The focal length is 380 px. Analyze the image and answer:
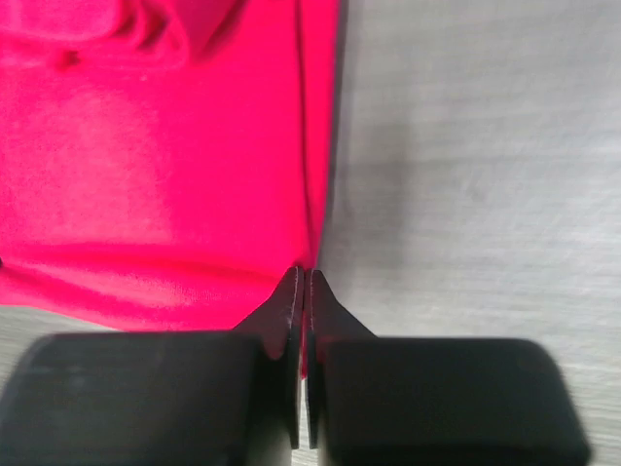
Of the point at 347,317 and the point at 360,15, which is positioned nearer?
the point at 347,317

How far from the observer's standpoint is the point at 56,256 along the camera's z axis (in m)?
0.186

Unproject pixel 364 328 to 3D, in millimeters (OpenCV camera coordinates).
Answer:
(13, 22, 89)

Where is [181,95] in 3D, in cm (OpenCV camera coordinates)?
(-4.8, -5.1, 14.0)

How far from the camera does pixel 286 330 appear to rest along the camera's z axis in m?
0.085

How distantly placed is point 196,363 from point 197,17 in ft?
0.428

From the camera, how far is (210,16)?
128mm

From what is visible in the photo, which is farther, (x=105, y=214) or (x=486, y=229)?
(x=105, y=214)

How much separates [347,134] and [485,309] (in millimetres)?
89

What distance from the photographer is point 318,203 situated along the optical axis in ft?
0.471

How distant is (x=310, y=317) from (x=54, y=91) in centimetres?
14.6

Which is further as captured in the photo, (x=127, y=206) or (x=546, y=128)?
(x=127, y=206)

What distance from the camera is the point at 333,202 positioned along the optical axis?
0.518 ft

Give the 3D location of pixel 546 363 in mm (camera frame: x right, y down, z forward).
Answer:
(21, 12, 34)

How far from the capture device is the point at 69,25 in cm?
14.3

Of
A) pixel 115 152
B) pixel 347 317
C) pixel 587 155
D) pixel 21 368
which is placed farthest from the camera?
pixel 115 152

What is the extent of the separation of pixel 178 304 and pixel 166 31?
0.110m

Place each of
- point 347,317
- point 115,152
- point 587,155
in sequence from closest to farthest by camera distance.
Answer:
point 347,317 → point 587,155 → point 115,152

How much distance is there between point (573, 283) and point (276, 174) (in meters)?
0.116

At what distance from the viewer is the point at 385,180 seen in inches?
5.83

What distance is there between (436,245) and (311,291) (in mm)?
60

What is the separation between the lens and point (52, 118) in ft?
0.530

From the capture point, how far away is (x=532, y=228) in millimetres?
137
